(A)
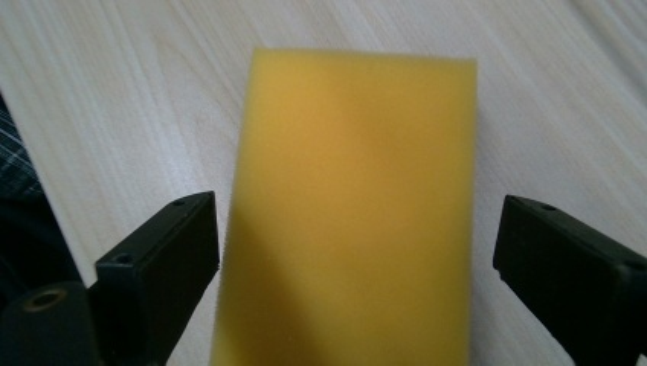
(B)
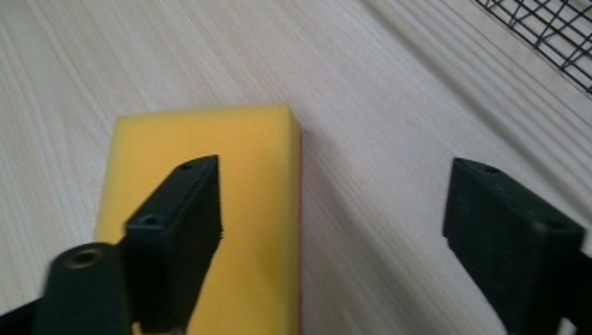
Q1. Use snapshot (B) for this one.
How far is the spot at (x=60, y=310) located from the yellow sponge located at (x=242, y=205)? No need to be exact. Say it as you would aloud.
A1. eight centimetres

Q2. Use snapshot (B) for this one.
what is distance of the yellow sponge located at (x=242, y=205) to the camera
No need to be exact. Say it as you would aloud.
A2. thirteen centimetres

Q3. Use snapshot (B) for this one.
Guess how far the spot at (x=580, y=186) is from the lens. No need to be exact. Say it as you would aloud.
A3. fourteen centimetres

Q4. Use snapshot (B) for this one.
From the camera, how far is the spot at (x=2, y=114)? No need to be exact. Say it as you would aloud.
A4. nineteen centimetres

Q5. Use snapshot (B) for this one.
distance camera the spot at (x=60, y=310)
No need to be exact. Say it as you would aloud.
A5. five centimetres

